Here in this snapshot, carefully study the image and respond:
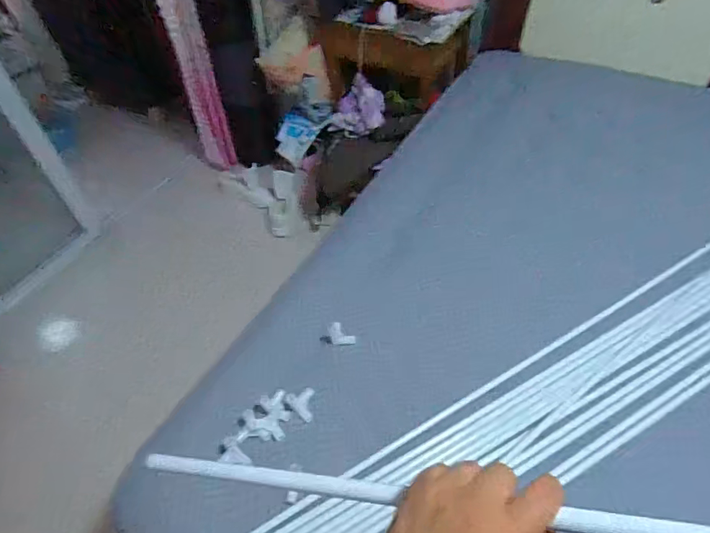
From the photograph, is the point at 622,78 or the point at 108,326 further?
the point at 108,326

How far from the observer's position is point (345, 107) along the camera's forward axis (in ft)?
6.23

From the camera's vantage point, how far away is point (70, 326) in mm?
1997

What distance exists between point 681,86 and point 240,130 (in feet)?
5.81

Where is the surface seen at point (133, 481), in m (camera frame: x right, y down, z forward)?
(-0.408, 0.394, 0.862)

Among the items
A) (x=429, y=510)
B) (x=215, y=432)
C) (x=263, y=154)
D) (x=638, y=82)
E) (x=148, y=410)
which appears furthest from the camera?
(x=263, y=154)

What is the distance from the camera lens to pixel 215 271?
7.018ft

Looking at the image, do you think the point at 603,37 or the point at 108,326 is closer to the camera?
the point at 603,37

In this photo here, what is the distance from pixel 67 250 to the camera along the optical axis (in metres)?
2.06

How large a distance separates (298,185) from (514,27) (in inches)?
43.18

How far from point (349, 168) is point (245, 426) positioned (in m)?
1.22

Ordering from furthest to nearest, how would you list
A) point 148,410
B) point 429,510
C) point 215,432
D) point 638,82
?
point 148,410
point 638,82
point 215,432
point 429,510

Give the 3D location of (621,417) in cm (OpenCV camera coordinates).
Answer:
(52.0, 29.5, 91.6)

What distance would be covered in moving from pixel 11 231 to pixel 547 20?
2287 millimetres

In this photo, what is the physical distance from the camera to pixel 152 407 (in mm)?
2030

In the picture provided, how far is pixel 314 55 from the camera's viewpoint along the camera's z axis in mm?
2072

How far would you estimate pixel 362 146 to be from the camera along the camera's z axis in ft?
6.14

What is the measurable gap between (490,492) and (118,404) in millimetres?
2013

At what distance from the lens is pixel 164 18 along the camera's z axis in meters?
1.81

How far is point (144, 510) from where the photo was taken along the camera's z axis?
2.751 feet

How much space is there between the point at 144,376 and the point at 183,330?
0.26m

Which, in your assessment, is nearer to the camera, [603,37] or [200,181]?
[603,37]

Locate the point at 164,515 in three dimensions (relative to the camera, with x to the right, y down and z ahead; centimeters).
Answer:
(-33.0, 43.3, 81.5)
